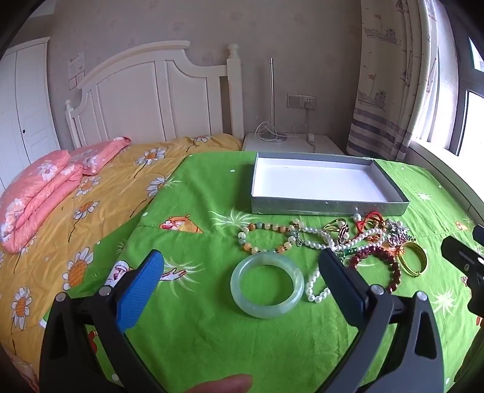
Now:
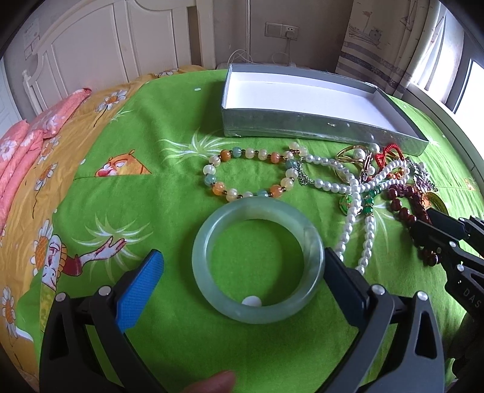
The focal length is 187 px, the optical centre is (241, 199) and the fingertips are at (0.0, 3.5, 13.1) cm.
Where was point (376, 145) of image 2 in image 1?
[358, 215]
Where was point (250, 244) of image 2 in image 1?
[263, 279]
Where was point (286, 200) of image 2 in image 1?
[287, 255]
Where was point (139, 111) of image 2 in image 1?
[189, 184]
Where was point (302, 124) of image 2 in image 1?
[304, 206]
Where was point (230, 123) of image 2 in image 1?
[256, 205]
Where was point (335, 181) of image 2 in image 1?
[319, 242]
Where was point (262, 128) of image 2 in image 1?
[277, 209]
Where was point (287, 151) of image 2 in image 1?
[290, 225]
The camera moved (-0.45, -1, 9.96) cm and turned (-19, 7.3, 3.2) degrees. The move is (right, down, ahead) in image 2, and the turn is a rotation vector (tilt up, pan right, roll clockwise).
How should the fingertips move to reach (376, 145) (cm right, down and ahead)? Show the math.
Match in image 1: (358, 215)
Lens distortion: too large to triangulate
Depth ≈ 16.7 cm
Right of the camera ≈ 15.5 cm
Down from the camera ≈ -6.2 cm
Offset = (right, down, depth) − fingertips = (15.5, -6.2, 16.7) − (0.0, 3.5, 13.1) = (15.5, -9.7, 3.6) cm
Would the fingertips close on that exact spot? no
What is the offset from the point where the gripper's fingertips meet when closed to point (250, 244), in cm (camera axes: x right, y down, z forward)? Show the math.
Match in image 1: (263, 279)
Lens distortion: too large to triangulate
Depth ≈ 12.0 cm
Right of the camera = (x − centre x) × depth / focal length = (250 − 241) × 12.0 / 187 = 0.6 cm
Down from the camera = (y − centre y) × depth / focal length = (244 − 199) × 12.0 / 187 = 2.9 cm
Offset = (right, down, depth) − fingertips = (0.6, 2.9, 12.0) − (0.0, 3.5, 13.1) = (0.6, -0.6, -1.1) cm
Would the fingertips close on that exact spot? yes
